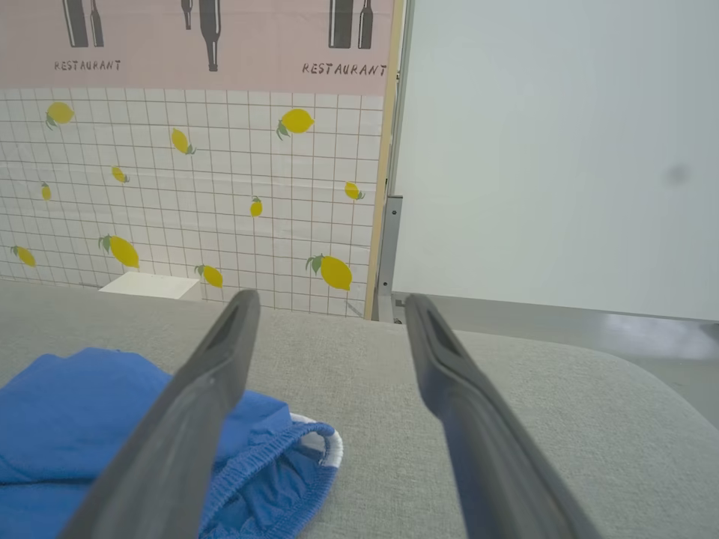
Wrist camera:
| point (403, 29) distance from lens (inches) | 28.9 |
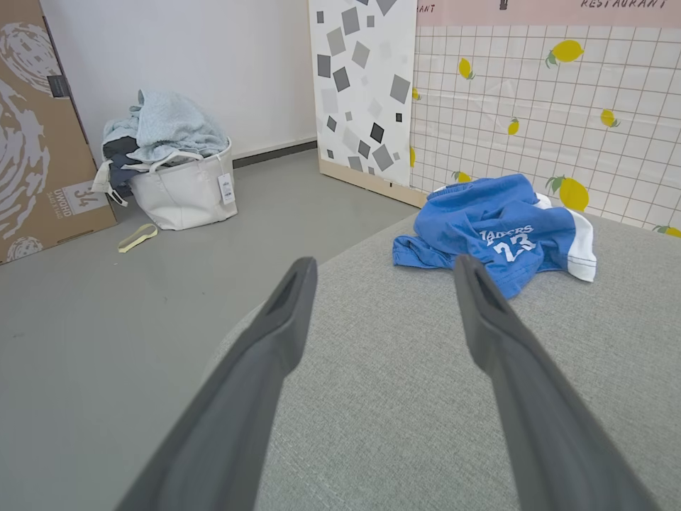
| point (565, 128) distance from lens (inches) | 33.0 |
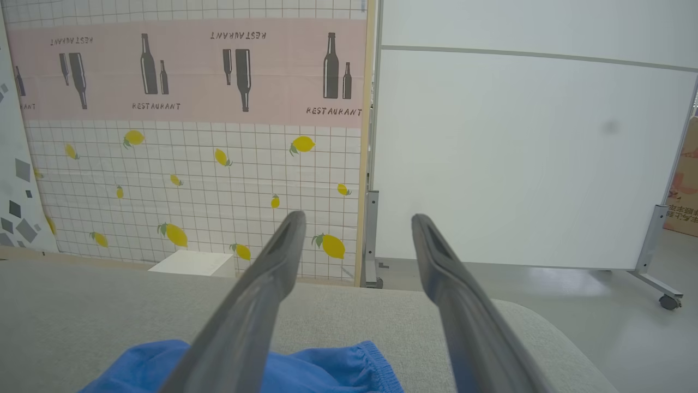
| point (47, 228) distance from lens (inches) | 40.5 |
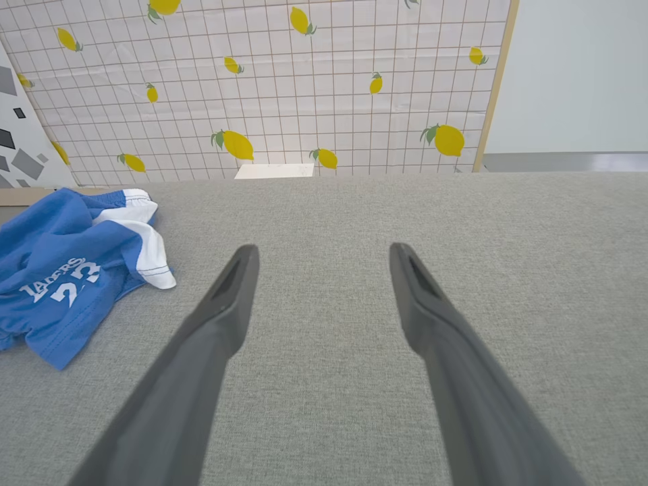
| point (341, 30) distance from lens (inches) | 28.6 |
